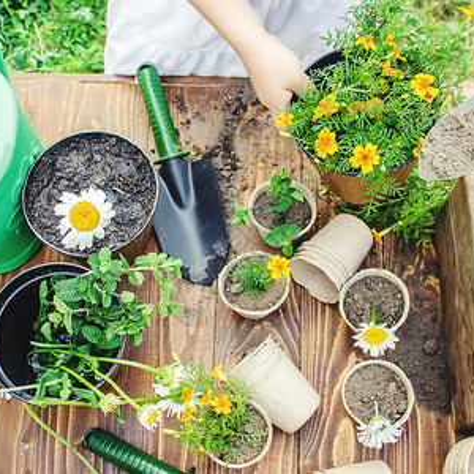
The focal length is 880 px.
Is the gardening scoop near x=184, y=195 nearer the camera than the spot at x=65, y=51, or is it the reverse? Answer in a sentence. Out of the gardening scoop near x=184, y=195 and the spot at x=65, y=51, closest to the camera is the gardening scoop near x=184, y=195.
What is the depth value of the black plastic pot near x=21, y=327? Answer in a sentence. Looking through the camera, the black plastic pot near x=21, y=327 is about 39.4 inches away.
The spot at x=65, y=51 is how far from the gardening scoop near x=184, y=195? Answer in a sentence. Measured point to point, the gardening scoop near x=184, y=195 and the spot at x=65, y=51 are 19.5 inches apart.
I'd like the distance from the camera to the spot at x=76, y=119. Answer in a sentence. The camera sees the spot at x=76, y=119 at a depth of 44.8 inches.
Guess how far the spot at x=234, y=103 is from the lens. Answer in a sentence. The distance between the camera and the spot at x=234, y=103 comes out to 44.9 inches.
